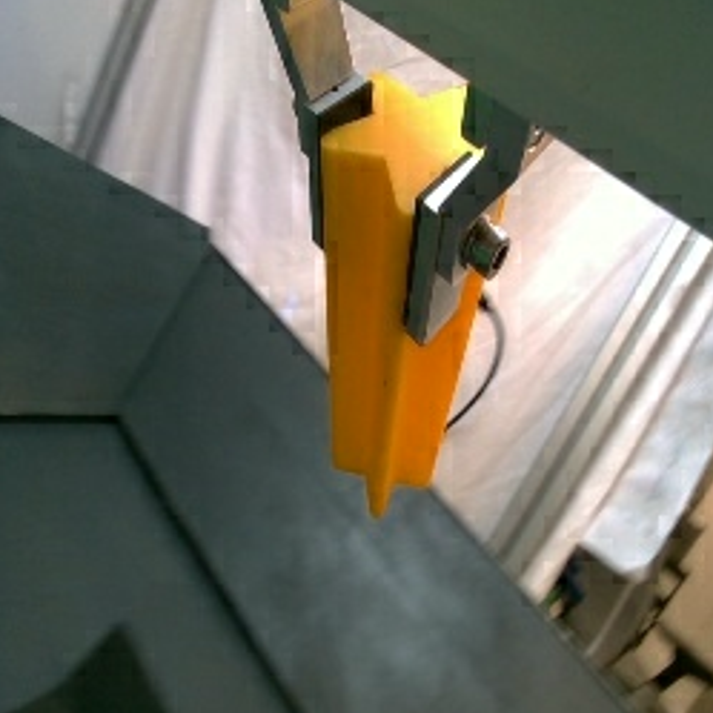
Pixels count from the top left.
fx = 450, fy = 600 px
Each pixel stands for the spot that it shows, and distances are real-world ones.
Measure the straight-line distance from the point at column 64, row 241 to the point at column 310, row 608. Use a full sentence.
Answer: The direct distance between the point at column 64, row 241 and the point at column 310, row 608 works out to 36.2 cm.
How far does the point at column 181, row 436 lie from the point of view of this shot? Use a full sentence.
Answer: Measured from the camera, the point at column 181, row 436 is 47.6 cm away.
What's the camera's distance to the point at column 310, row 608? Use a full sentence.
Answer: From where the picture was taken, the point at column 310, row 608 is about 40.1 cm away.
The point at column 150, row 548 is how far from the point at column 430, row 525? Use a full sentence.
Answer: distance from the point at column 430, row 525 to the point at column 150, row 548 is roughly 26.5 cm
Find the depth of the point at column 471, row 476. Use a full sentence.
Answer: The point at column 471, row 476 sits 54.9 cm from the camera.
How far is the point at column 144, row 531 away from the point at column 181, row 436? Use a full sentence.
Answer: As the crow flies, the point at column 144, row 531 to the point at column 181, row 436 is 8.9 cm.
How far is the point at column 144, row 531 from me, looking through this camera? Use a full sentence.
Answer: The point at column 144, row 531 is at a depth of 40.7 cm.
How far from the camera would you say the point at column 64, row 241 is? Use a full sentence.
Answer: The camera is separated from the point at column 64, row 241 by 44.4 cm.
